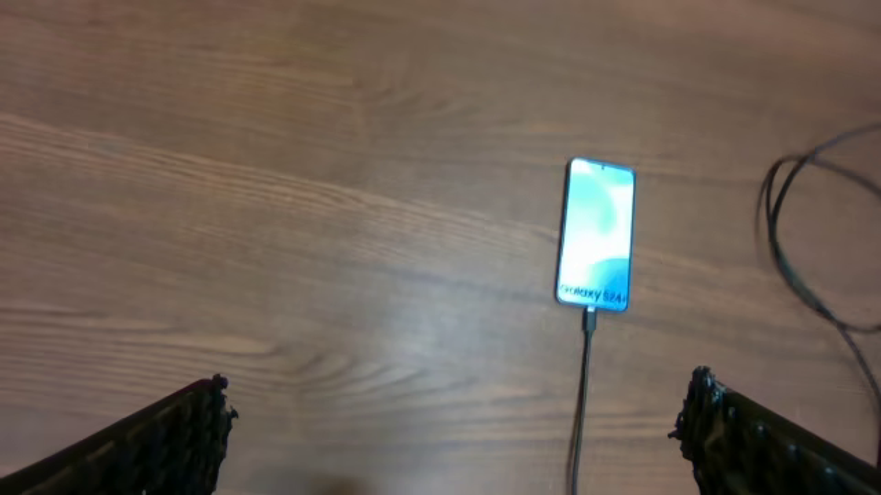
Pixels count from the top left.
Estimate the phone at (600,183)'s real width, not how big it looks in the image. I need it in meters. I'd say 0.075 meters.
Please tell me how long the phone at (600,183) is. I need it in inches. It's 6.1 inches long.
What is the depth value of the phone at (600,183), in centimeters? It's roughly 47.7 centimeters from the lens.
